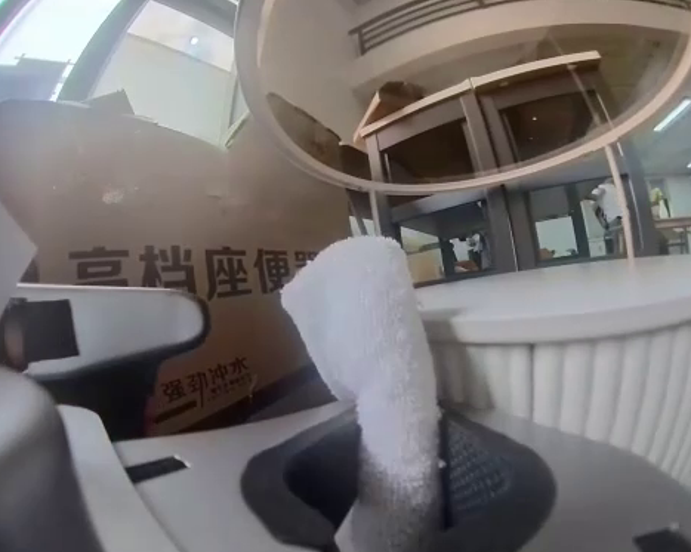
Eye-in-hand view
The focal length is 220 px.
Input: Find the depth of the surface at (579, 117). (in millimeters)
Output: 372 millimetres
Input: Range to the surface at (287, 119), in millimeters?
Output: 475 millimetres
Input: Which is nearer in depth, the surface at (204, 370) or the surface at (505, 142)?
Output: the surface at (204, 370)
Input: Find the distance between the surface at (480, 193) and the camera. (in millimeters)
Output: 501 millimetres
